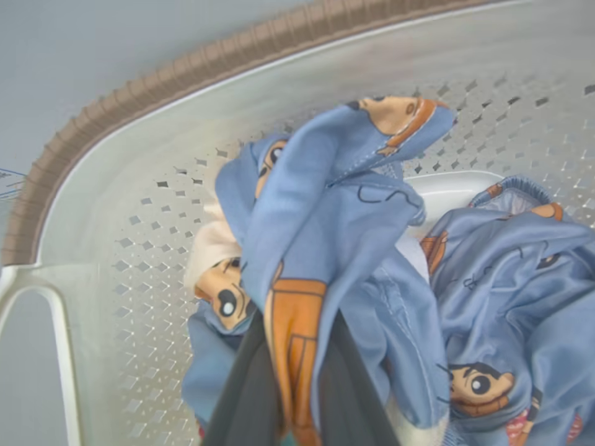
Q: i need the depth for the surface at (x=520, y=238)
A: 13.1cm.
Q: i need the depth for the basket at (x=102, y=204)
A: 15.4cm.
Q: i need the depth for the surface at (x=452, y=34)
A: 12.3cm.
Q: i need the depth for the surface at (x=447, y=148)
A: 19.5cm.
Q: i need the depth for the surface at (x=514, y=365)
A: 11.6cm.
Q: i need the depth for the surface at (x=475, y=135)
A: 18.3cm.
